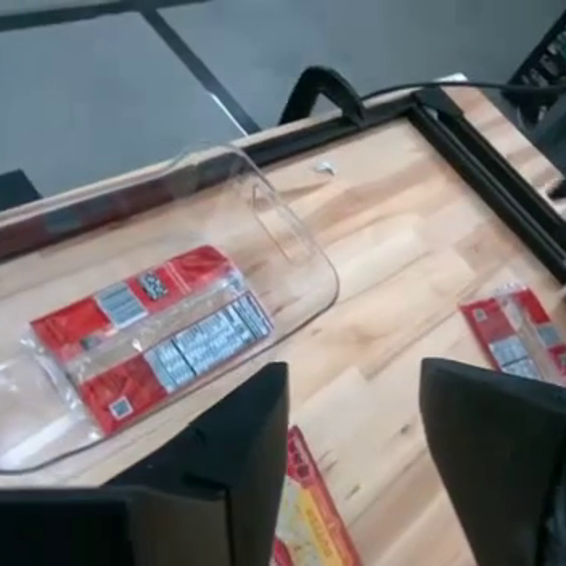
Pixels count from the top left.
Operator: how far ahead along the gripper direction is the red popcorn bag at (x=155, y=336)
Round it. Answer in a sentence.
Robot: The approach depth from the fingertips to the red popcorn bag at (x=155, y=336) is about 28 centimetres.
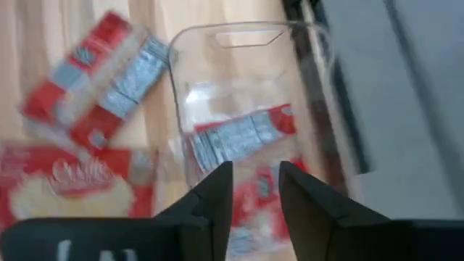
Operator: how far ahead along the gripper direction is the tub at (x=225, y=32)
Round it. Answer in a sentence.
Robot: The approach depth from the fingertips to the tub at (x=225, y=32) is about 27 centimetres.
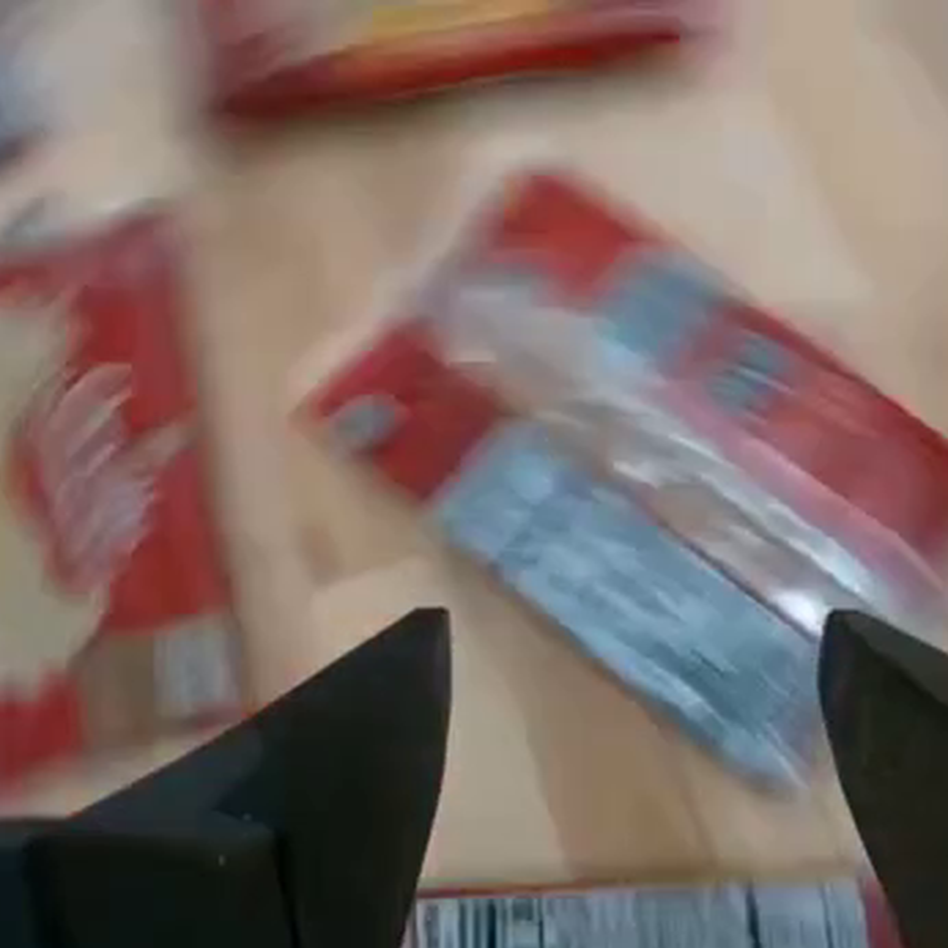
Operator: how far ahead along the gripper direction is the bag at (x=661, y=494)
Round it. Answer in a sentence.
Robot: The approach depth from the fingertips to the bag at (x=661, y=494) is about 13 centimetres.
